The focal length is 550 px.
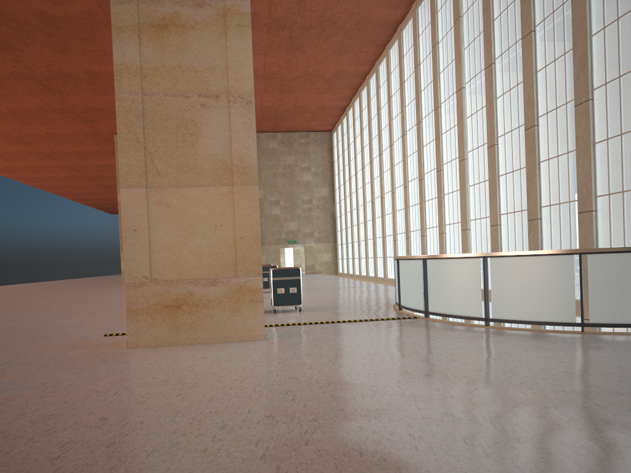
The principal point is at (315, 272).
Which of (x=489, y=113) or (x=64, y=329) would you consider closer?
(x=64, y=329)

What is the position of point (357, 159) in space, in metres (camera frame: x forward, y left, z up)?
(53.00, -4.04, 10.99)

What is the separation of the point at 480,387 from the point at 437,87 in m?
26.4

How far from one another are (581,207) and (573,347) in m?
9.59

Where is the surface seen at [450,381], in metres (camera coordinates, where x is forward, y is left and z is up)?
(7.61, -1.89, -1.53)

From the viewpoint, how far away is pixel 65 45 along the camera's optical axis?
37.8 metres

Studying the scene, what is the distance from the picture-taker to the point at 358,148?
171ft

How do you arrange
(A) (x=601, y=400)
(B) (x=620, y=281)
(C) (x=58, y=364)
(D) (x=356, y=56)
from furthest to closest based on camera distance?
(D) (x=356, y=56)
(B) (x=620, y=281)
(C) (x=58, y=364)
(A) (x=601, y=400)

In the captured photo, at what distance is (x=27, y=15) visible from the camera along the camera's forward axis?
3314 cm

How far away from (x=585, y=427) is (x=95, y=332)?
524 inches

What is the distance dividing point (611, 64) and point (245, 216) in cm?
1221

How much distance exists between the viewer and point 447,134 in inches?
1162

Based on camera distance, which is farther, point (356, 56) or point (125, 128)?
point (356, 56)

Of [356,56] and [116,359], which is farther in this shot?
[356,56]

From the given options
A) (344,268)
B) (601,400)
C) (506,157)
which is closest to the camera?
(601,400)

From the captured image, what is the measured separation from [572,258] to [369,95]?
37.9 metres

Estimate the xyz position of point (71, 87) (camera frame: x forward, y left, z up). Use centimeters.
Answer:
(4644, 2081, 1577)

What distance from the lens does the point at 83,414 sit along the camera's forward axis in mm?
6695

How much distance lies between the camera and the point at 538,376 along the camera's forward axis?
7.68 meters

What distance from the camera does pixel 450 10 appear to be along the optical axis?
28.4m

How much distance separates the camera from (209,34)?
1215 cm

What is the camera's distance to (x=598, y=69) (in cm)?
1689

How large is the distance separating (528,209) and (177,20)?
1485 centimetres
